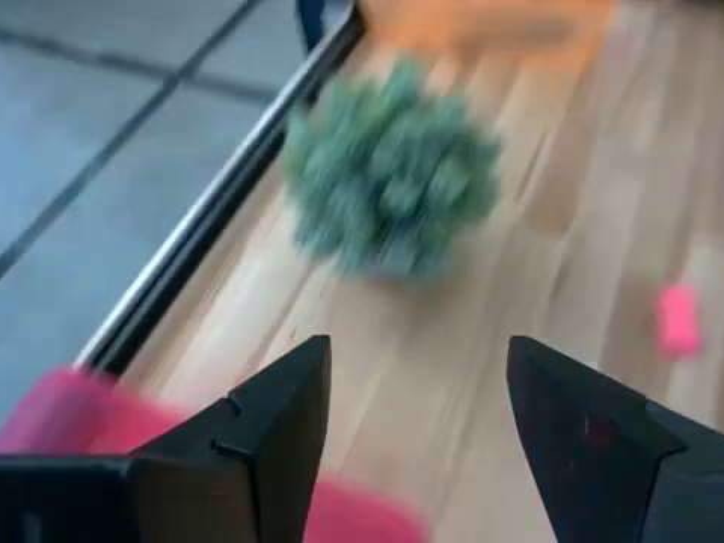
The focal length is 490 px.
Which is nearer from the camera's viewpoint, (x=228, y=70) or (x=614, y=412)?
(x=614, y=412)

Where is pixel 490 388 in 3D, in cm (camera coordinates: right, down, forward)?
(8.7, 7.9, 32.5)

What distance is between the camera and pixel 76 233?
1.71 metres

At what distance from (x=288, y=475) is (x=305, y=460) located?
0.034 ft

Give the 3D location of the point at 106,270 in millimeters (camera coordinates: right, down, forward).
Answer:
(-823, -2, 1604)

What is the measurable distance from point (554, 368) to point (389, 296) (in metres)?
0.29

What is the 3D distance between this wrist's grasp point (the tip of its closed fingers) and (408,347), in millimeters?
245

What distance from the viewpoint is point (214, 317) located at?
0.39m

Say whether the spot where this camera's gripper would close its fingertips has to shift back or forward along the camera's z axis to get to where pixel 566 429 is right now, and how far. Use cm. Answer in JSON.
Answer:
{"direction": "back", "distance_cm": 3.1}

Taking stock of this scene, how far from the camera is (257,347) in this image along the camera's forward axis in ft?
1.21

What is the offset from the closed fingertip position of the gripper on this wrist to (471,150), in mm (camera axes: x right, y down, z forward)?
(54, -96, 195)

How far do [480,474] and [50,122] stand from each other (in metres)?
2.35

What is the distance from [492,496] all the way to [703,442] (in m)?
0.26

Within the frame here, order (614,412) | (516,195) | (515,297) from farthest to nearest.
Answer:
1. (516,195)
2. (515,297)
3. (614,412)

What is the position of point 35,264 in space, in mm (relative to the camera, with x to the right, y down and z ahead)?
(-1087, -22, 1664)

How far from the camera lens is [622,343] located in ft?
1.07

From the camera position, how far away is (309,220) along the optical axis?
12.65 inches

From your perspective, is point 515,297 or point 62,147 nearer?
point 515,297

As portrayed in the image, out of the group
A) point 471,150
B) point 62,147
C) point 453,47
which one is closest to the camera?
point 471,150

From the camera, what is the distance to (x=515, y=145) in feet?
1.44

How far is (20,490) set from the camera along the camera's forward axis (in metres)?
0.04

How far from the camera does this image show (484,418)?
315 mm

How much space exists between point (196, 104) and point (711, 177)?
6.437 feet

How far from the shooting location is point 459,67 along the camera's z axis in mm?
509

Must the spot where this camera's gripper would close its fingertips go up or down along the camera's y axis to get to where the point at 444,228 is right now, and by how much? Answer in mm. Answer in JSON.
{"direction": "up", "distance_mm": 45}

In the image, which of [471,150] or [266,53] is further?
[266,53]

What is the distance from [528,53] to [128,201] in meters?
1.60
